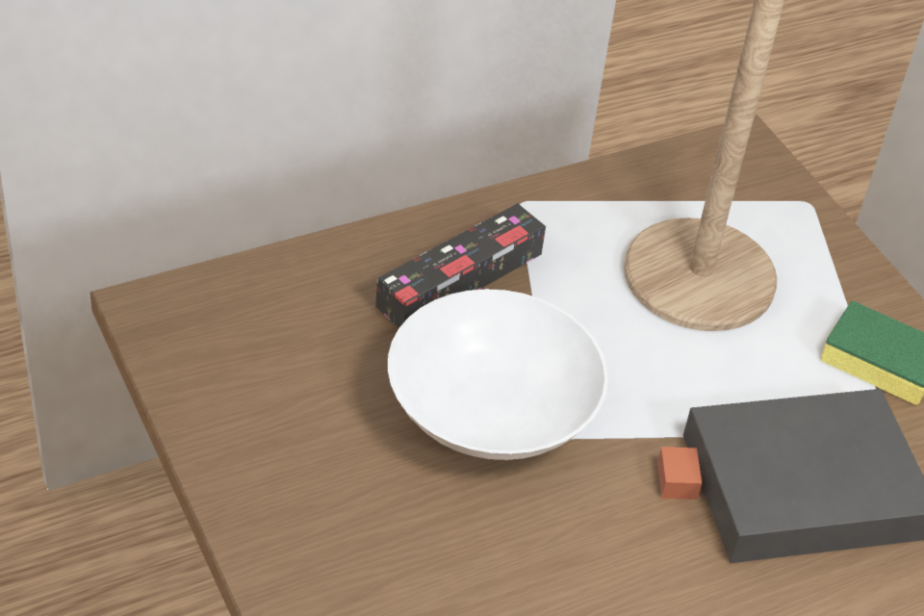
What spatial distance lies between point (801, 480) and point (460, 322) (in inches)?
12.90

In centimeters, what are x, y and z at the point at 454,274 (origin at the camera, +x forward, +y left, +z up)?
(154.2, 0.7, 3.0)

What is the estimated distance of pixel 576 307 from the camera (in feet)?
5.186

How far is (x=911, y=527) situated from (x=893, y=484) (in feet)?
0.124

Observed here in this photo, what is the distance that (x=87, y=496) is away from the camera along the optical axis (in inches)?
86.15

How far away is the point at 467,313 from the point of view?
4.968 ft

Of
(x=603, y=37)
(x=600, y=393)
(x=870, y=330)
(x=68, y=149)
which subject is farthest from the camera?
(x=603, y=37)

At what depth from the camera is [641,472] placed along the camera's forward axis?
4.756 feet

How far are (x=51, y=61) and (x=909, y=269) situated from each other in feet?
3.252

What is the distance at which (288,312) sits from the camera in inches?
60.93

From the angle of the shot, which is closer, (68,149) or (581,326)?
(581,326)

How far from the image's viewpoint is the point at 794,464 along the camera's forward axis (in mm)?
1418

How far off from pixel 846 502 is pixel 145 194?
0.897 m

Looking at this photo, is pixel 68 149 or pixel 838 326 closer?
pixel 838 326

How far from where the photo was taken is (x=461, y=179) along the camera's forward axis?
7.005ft

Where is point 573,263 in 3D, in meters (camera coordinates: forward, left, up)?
(1.622, -0.106, 0.043)

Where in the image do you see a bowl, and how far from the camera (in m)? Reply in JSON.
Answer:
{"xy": [497, 373], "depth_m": 1.509}

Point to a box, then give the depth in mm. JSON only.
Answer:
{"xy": [807, 474], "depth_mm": 1411}

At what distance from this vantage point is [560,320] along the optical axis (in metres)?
1.504
